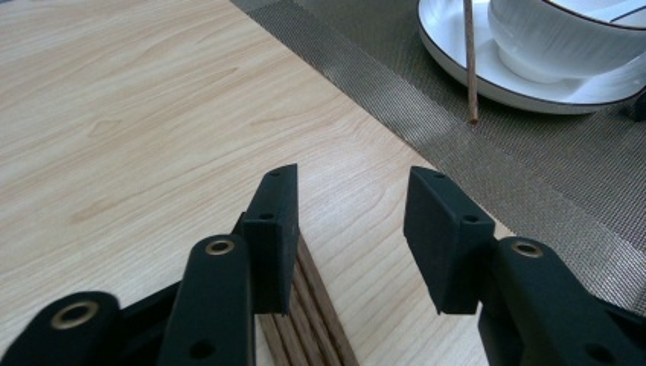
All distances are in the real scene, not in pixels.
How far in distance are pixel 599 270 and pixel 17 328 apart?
11.67 inches

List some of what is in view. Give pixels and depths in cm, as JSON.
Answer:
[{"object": "single thin stick", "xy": [471, 63], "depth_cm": 22.4}]

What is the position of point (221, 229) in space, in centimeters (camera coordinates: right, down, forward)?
(-5.6, 2.5, 18.3)

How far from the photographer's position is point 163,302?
0.067m

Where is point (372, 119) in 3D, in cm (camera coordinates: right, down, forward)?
(3.5, -4.6, 23.8)

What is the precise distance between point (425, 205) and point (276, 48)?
0.232 meters

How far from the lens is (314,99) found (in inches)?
9.69

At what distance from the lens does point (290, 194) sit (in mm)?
92

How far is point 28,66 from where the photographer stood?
9.67 inches

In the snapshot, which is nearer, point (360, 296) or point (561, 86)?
point (360, 296)

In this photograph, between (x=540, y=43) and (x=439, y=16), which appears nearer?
(x=540, y=43)

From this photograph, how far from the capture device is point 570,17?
19.7 cm

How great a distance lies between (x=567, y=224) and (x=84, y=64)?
35.5 cm

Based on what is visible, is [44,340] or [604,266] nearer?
[44,340]

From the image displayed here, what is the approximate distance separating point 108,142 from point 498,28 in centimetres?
28.2

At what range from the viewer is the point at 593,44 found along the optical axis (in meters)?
0.203

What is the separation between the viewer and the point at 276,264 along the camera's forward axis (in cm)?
7.9

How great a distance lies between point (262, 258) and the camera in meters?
0.078
